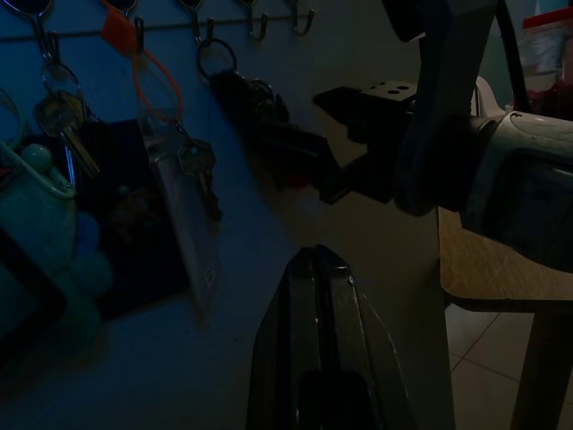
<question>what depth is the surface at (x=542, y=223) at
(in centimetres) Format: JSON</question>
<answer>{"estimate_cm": 14.4}</answer>
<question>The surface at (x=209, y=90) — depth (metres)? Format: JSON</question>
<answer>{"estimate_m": 0.241}</answer>
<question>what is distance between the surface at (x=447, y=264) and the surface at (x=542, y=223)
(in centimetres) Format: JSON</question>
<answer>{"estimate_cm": 29.1}</answer>
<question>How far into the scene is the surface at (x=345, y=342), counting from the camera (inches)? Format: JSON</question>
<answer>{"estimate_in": 2.8}</answer>
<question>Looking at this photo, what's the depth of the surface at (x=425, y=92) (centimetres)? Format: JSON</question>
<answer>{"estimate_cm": 15.1}</answer>
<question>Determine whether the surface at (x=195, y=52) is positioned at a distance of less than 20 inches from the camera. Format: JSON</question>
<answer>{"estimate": true}</answer>
